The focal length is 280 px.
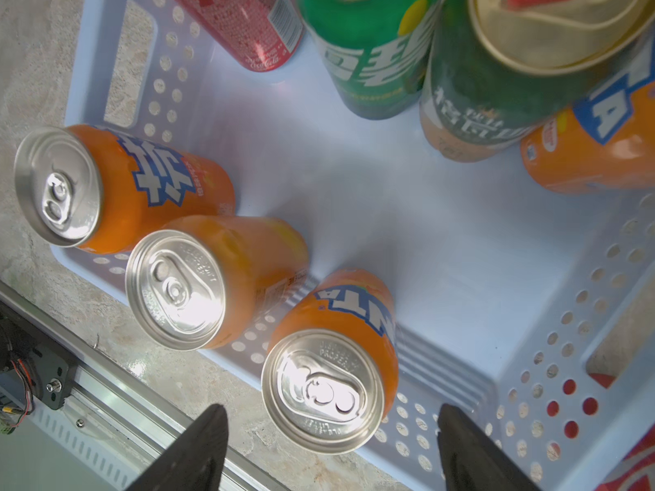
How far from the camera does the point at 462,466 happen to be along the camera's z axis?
0.250 feet

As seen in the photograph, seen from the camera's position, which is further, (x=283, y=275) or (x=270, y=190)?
(x=270, y=190)

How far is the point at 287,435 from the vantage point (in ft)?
0.396

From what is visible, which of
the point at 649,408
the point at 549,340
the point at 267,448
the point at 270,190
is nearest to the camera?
the point at 649,408

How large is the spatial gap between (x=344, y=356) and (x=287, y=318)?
0.032 meters

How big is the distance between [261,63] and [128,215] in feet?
0.446

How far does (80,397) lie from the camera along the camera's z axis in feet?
1.053

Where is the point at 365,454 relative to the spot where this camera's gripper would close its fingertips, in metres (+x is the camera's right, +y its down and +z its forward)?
(0.020, 0.056, 0.060)

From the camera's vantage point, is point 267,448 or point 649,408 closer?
point 649,408

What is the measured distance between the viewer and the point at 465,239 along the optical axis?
0.201m

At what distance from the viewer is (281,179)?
0.758 ft

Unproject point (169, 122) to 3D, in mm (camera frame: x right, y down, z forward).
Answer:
(-125, -91, 226)

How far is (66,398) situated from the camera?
321 mm

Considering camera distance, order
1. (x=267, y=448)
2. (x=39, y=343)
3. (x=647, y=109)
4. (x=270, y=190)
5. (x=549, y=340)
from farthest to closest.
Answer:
(x=39, y=343) > (x=267, y=448) > (x=270, y=190) > (x=549, y=340) > (x=647, y=109)

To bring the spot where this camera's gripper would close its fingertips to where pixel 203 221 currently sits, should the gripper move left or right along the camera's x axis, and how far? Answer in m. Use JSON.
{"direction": "left", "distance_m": 0.063}

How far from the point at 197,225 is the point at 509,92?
13.5 cm

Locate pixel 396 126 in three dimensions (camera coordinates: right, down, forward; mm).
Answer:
(51, -80, 205)

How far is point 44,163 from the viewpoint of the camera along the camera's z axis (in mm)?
142

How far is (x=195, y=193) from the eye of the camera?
0.618 feet

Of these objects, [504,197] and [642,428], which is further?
[504,197]

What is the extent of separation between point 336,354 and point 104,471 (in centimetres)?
40.0

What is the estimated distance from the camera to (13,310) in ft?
1.089

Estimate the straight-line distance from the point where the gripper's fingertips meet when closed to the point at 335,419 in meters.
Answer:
0.028

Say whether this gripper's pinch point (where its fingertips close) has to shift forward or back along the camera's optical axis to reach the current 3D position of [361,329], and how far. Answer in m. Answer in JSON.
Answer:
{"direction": "forward", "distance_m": 0.025}

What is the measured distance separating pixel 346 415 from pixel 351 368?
0.020 meters

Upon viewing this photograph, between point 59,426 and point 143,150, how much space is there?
383 mm

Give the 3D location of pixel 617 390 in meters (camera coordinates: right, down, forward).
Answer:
(0.138, 0.064, 0.125)
